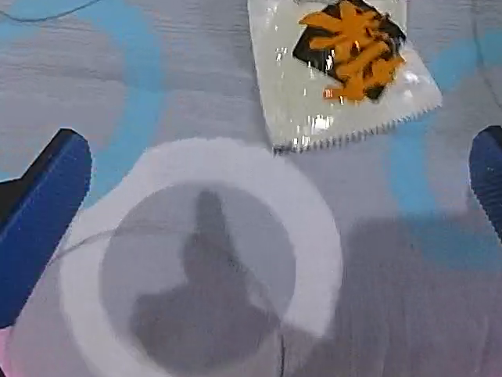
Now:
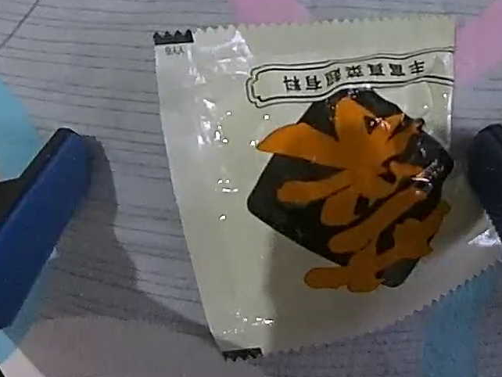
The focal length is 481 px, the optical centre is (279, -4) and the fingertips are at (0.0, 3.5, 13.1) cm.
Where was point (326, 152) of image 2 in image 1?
[335, 25]
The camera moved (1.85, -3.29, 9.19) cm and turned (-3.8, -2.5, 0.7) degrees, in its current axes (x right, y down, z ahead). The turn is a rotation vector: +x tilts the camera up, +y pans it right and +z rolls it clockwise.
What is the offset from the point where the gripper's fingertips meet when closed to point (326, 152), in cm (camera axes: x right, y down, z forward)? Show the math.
Match in image 1: (335, 25)
Lens distortion: small
Without the rotation = (335, 25) rotated by (3.8, 2.5, -0.7) degrees = (356, -8)
Parallax in y = -8 - 152 = -160 px
Pixels from centre = -8 - (-4) = -4 px
Depth = (focal length * move down - pixels from centre * move ahead) / parallax = (481 * (-3.29) - (-4) * 9.19) / (-160) = (-1582.49 - (-36.76)) / (-160) = -1545.73 / (-160) = 9.7 cm
Right of the camera ~ 1.0 cm
Down from the camera ~ 3.3 cm
Offset = (right, down, depth) - fingertips = (1.0, 3.3, 9.7) - (0.0, 3.5, 13.1) = (1.0, -0.2, -3.4) cm
Would the fingertips close on that exact spot? maybe
